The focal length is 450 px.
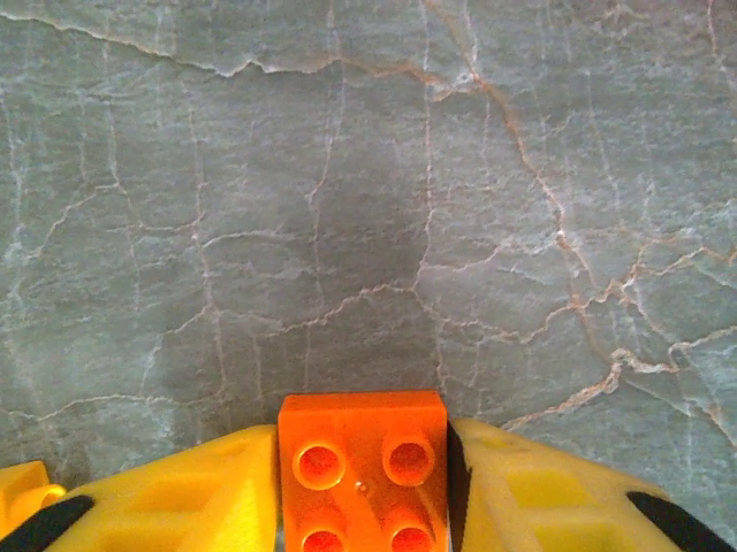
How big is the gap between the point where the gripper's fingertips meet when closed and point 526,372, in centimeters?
3.6

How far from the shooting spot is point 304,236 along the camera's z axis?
0.090m

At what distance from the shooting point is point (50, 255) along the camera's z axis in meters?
0.089

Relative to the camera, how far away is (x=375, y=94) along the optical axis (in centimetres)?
8.7

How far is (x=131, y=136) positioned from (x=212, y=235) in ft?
0.080

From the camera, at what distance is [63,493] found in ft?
0.292

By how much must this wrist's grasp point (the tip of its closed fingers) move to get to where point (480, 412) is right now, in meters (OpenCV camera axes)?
(0.023, -0.006, 0.001)

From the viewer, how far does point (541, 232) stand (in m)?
0.091

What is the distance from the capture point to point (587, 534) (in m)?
0.058

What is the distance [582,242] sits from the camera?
0.299 feet

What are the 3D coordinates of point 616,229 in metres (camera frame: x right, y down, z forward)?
(0.051, -0.010, 0.091)

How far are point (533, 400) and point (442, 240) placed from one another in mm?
39

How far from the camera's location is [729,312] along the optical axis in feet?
0.306

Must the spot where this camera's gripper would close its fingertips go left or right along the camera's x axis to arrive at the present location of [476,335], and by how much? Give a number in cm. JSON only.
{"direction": "right", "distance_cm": 2.2}

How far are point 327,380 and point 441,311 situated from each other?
0.027 metres

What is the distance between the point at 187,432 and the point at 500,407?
6.5 centimetres

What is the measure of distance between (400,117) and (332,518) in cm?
7.7

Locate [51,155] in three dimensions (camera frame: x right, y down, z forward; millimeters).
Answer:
(-61, -24, 87)

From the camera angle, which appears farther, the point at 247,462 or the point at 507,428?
the point at 507,428

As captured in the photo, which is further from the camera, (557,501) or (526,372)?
(526,372)

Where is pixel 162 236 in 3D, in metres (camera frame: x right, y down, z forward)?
(-0.040, -0.008, 0.089)

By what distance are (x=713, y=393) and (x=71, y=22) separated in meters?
0.149

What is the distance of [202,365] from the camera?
0.092m

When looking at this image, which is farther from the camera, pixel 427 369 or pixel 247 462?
pixel 427 369
